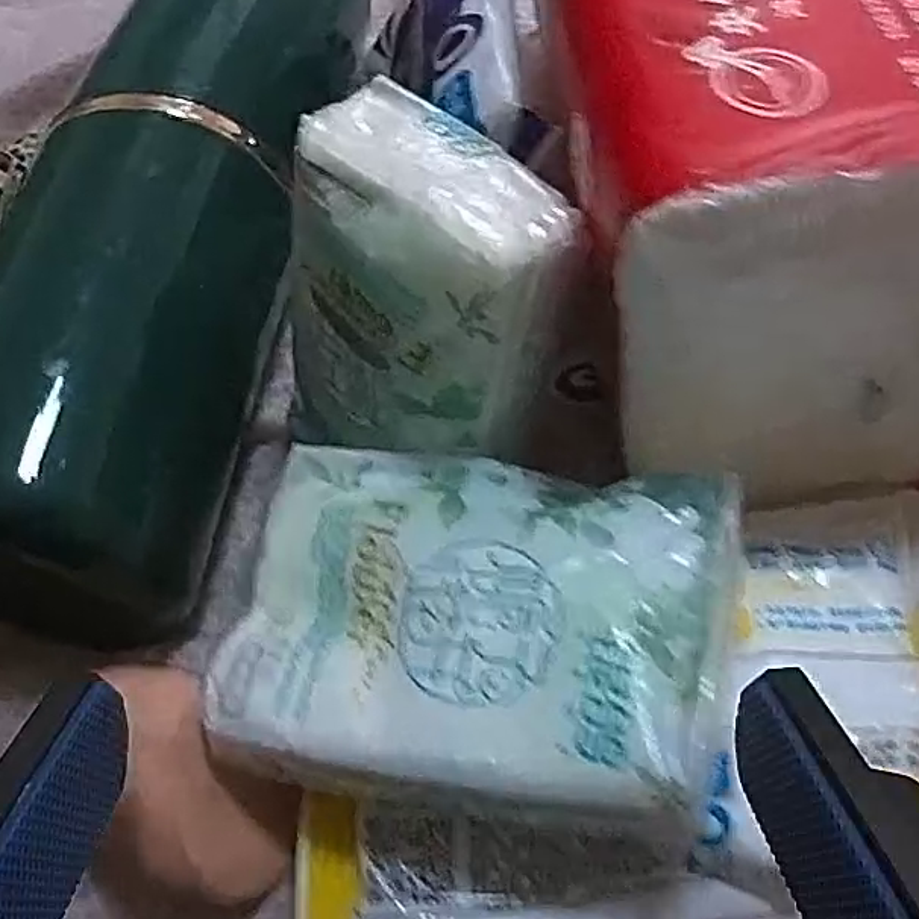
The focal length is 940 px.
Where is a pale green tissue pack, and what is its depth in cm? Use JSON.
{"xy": [434, 252], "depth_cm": 13.9}
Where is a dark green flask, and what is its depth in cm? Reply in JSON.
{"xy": [62, 457], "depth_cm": 14.9}
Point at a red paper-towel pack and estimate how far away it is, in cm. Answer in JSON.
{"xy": [830, 197], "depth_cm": 11.2}
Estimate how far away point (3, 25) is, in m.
0.354
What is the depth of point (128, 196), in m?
0.174
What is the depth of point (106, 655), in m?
0.182
